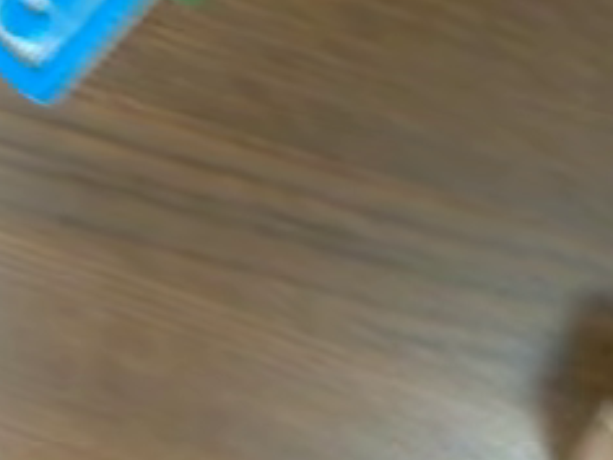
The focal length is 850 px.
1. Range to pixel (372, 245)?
7.1 in
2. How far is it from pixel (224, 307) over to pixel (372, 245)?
1.4 in
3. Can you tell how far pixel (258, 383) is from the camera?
7.7 in
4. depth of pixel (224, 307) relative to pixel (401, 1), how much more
1.1 in
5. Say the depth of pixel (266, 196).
7.0 in
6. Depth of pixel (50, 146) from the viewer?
6.9 in
